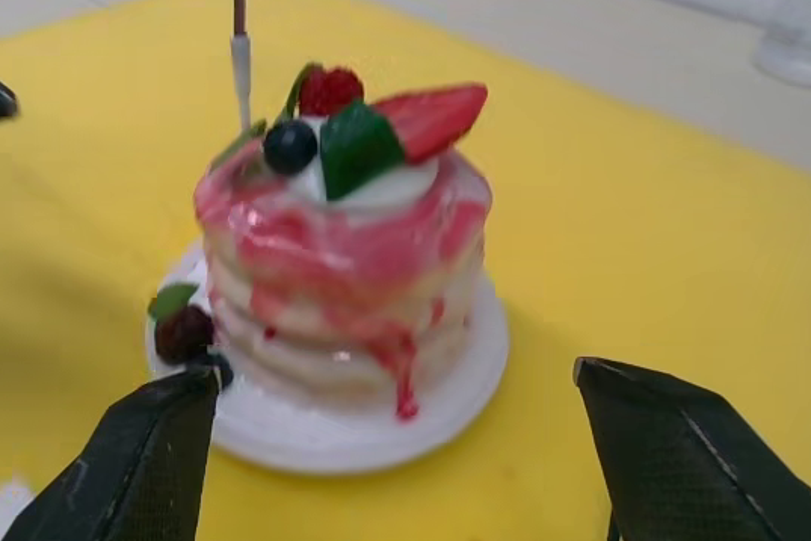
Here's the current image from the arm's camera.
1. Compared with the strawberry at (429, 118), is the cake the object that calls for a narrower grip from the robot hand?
no
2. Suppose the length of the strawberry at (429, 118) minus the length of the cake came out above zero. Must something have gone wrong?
yes
